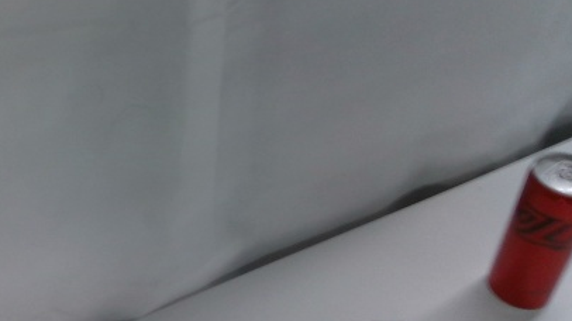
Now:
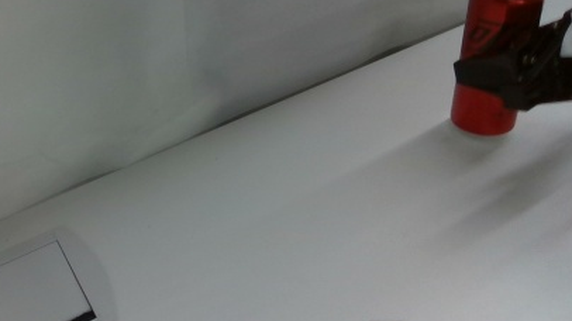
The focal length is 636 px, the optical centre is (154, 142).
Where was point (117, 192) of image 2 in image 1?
out of view
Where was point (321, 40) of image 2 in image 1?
[350, 186]
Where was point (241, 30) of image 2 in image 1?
[270, 184]
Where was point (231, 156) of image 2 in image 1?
out of view
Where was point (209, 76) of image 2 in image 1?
[233, 227]
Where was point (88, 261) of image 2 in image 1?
out of view
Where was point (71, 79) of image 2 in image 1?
[92, 243]
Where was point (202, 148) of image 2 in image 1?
[223, 309]
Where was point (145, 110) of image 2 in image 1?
[166, 262]
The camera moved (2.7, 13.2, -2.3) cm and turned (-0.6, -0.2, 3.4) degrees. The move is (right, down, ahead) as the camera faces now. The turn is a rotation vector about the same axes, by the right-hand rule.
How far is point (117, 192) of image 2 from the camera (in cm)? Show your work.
In image 1: out of view, so can't triangulate
Estimated depth: about 57.4 cm
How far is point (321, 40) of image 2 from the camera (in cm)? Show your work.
In image 1: (350, 186)
Lens distortion: small
Without the rotation = (350, 186) rotated by (0.6, 0.2, -3.4) degrees = (354, 168)
Parallax in y = 168 - 40 = 128 px
Pixels from centre = 168 - 142 = 26 px
Depth = (focal length * move down - pixels from centre * move ahead) / parallax = (636 * 13.2 - 26 * (-2.3)) / 128 = (8395.2 - (-59.8)) / 128 = 8455 / 128 = 66.1 cm
